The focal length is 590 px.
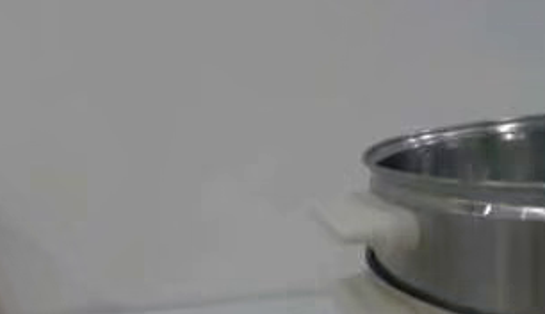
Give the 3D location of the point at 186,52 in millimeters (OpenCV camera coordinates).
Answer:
(-102, -120, 690)

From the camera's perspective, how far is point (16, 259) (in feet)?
2.333

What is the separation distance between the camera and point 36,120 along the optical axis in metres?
0.687

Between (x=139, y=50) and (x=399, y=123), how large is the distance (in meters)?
0.319

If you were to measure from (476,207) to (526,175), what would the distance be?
195mm

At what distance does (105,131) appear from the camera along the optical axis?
27.38 inches

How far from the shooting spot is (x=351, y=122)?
0.723m

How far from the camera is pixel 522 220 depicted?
30.1 cm

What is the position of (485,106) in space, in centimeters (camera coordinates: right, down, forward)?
(24.8, -5.8, 73.9)

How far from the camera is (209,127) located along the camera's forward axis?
0.706 m

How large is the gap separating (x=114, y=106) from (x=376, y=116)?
31.1cm

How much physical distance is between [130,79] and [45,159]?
0.474 ft

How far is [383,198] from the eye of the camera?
0.370m

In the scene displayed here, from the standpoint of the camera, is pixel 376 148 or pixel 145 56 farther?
pixel 145 56

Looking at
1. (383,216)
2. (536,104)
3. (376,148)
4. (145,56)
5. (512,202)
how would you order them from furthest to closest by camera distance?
(536,104) > (145,56) > (376,148) > (383,216) > (512,202)

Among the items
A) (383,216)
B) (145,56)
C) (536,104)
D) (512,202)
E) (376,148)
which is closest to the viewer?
(512,202)

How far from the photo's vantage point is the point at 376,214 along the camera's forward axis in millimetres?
352

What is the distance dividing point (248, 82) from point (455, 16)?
0.808ft

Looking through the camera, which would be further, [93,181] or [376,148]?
[93,181]

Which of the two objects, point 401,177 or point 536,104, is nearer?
point 401,177

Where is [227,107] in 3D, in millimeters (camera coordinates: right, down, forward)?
(-56, -57, 705)

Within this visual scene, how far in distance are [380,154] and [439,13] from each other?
0.330m

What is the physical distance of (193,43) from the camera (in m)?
0.689
